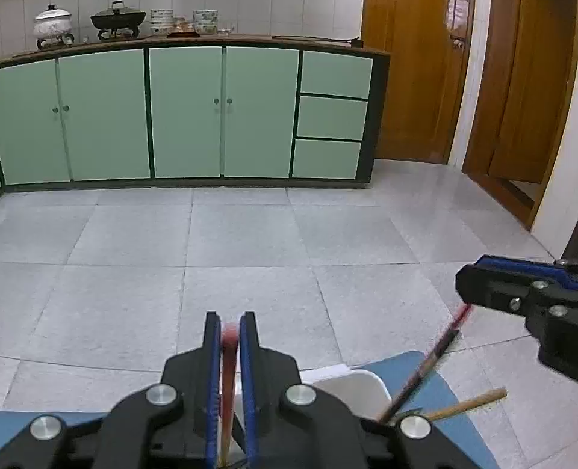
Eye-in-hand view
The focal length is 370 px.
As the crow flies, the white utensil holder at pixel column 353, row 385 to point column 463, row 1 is 2.81 metres.
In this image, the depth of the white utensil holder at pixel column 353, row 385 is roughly 0.29 metres.
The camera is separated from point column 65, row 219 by 1.54 metres.
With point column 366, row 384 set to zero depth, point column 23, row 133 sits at 1.26 metres.
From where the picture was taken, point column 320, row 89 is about 1.76 metres away.
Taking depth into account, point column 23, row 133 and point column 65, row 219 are 0.58 metres apart.
